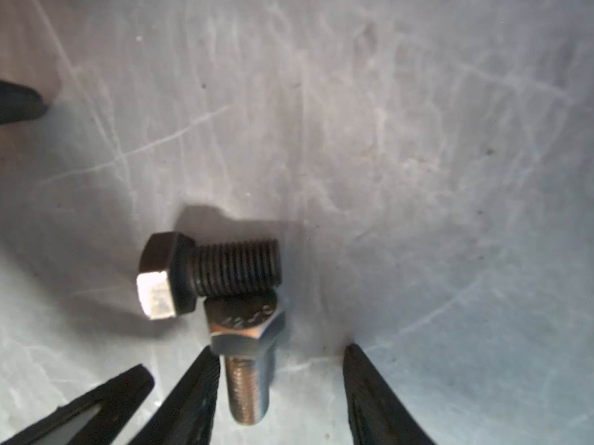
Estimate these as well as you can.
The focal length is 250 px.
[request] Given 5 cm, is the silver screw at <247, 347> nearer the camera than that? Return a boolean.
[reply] false
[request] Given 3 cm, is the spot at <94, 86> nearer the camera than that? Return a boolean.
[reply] false
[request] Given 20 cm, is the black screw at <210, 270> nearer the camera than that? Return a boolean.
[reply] true
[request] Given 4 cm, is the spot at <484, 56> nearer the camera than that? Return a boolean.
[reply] false
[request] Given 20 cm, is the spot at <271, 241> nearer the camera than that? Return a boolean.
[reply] true
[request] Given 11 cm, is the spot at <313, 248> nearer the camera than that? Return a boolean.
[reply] true
